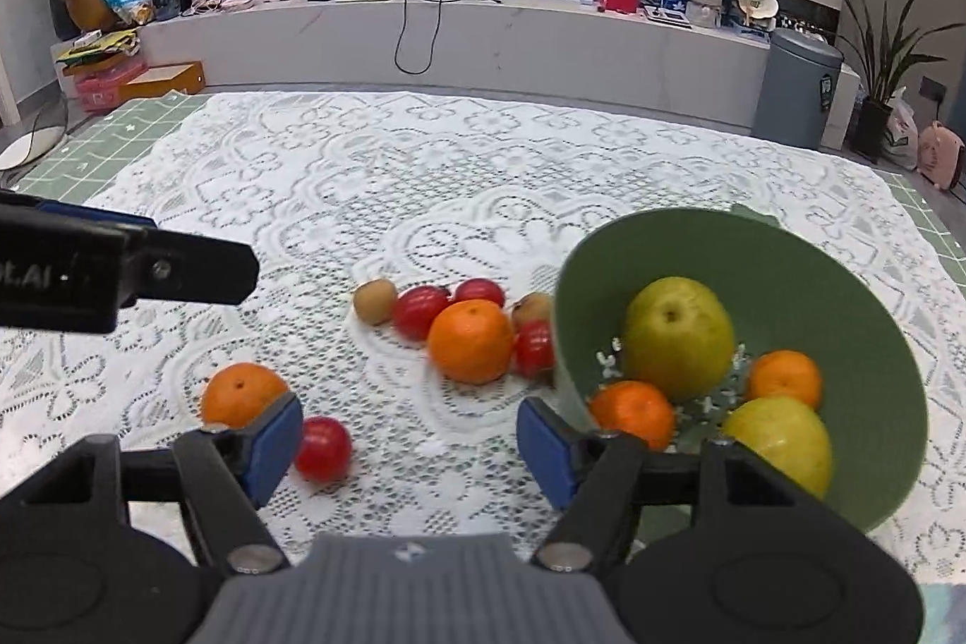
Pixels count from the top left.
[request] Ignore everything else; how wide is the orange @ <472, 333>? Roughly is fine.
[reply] I'd estimate 5 centimeters.
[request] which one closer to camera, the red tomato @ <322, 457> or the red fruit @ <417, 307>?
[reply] the red tomato
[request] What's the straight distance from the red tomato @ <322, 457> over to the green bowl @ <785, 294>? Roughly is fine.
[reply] 27 centimeters
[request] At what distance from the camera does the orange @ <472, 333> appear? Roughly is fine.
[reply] I'd estimate 27 centimeters.
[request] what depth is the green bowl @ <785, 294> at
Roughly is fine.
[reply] I'd estimate 25 centimeters.
